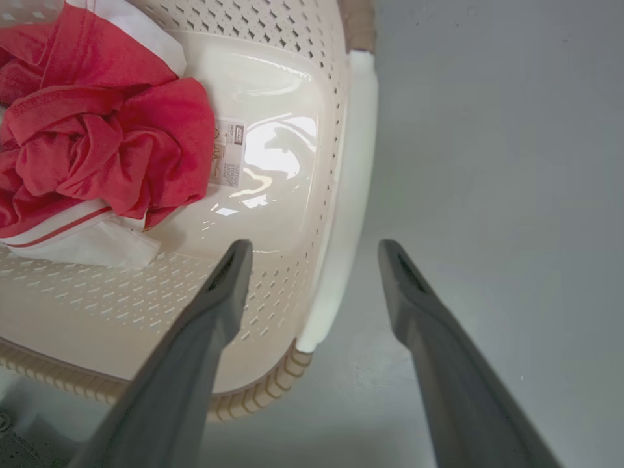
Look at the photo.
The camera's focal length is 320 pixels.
[request] For this image, is the camera closer to point (565, 299) or not, when compared with point (105, 82)? (Y/N)
[reply] N
[request] Guess how far point (155, 97) is from the lens. Measure in cm.
[reply] About 25.1 cm
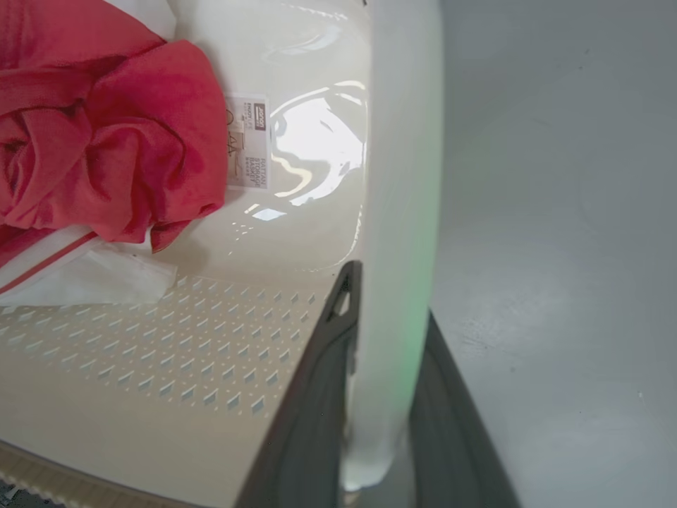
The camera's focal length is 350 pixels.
[request] For this image, is the camera closer to point (144, 398) or not, when compared with point (58, 306)? (Y/N)
[reply] Y
[request] Guess how far point (71, 327) is from the lens. Measure in cm.
[reply] About 22.2 cm
